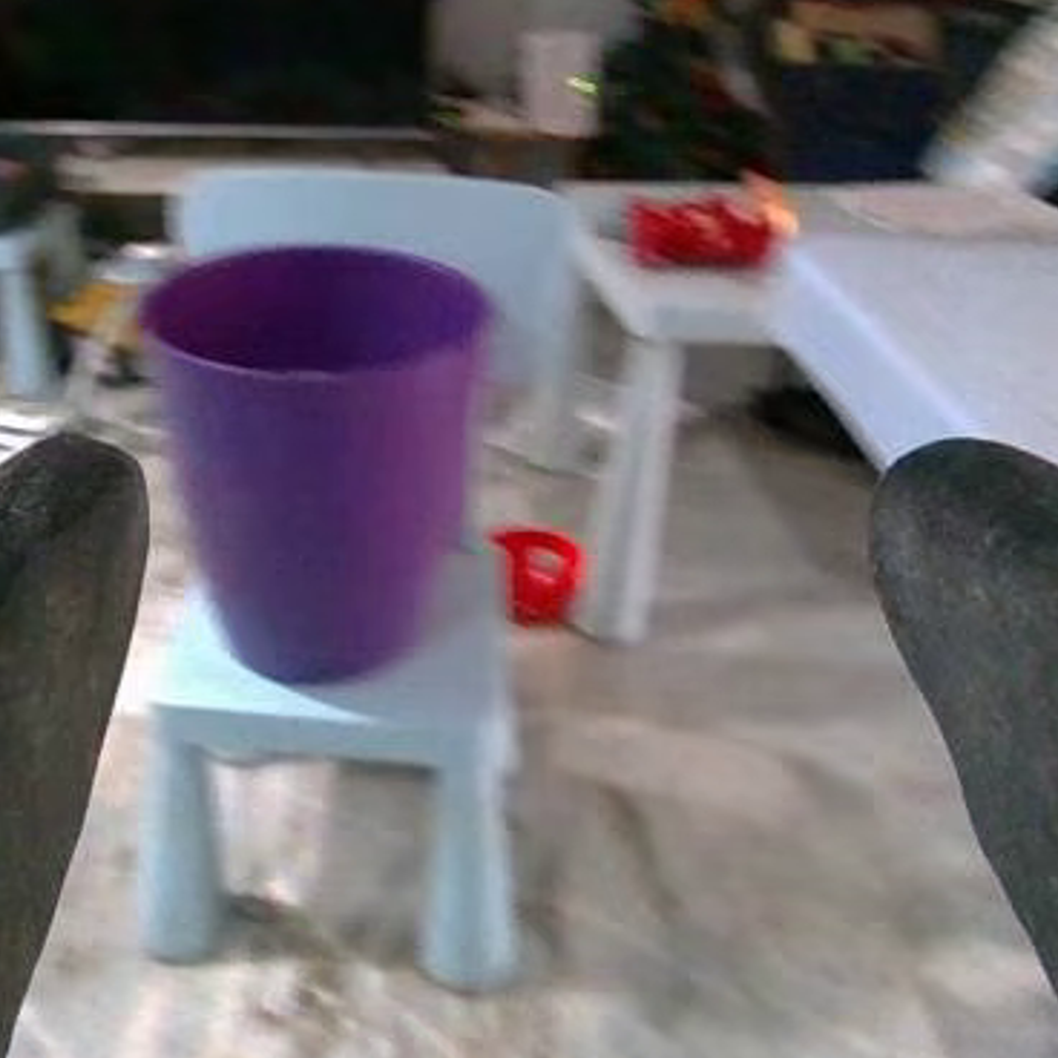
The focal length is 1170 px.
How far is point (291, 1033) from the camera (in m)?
0.988
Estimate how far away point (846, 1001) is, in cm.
102.3
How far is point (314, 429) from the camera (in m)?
0.833
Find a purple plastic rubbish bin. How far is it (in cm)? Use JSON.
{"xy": [334, 452], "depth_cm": 84.0}
